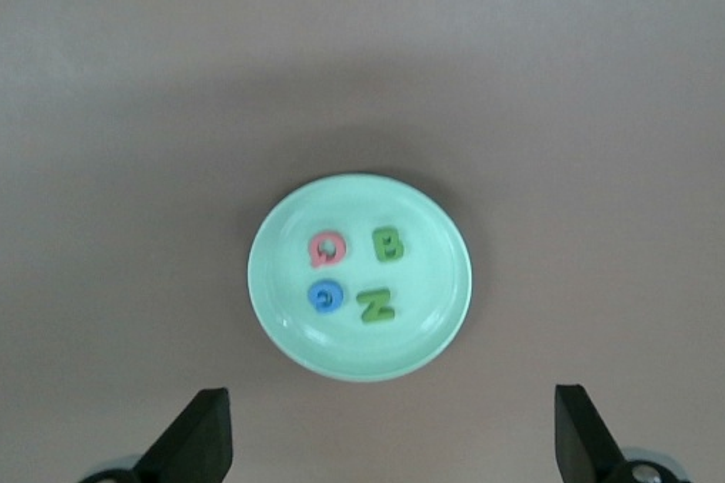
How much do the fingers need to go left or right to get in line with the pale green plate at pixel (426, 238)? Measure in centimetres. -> Right by 1.2 cm.
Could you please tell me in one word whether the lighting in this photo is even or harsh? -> Even
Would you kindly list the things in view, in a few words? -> A plate, four small coloured pieces, two dark gripper fingers
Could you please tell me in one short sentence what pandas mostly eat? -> Giant pandas mostly eat bamboo.
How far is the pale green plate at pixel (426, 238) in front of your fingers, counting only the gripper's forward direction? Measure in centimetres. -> Roughly 33.4 cm.
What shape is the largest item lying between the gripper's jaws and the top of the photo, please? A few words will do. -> Round, like a disc
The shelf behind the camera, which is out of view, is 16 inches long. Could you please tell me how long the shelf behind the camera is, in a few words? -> 16 inches long
